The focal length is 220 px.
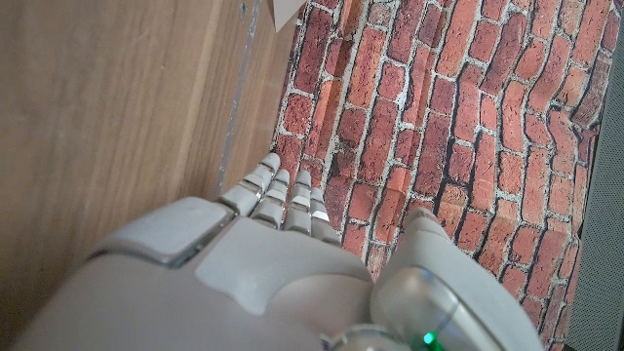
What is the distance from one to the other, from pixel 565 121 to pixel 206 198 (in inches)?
34.92

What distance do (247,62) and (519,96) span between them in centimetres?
70.4

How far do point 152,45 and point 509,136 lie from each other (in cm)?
73.2

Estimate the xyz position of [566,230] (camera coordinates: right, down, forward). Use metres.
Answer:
(0.621, 0.109, 0.537)

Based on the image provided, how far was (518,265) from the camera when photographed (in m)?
0.54

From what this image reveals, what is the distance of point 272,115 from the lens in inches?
17.49

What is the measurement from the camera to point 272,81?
38.7cm

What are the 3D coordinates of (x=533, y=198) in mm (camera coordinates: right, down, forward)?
(541, 35, 538)

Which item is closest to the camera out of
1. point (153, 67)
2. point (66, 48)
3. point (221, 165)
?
point (66, 48)

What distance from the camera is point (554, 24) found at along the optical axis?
1.818 ft

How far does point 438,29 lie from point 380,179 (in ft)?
1.23

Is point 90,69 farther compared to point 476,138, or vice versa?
point 476,138

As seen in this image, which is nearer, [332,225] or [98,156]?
[98,156]

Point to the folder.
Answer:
[286, 10]

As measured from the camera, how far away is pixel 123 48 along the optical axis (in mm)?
97

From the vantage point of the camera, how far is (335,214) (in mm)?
539

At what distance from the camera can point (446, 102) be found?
543 millimetres

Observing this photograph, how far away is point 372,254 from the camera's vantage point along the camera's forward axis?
55.2 cm
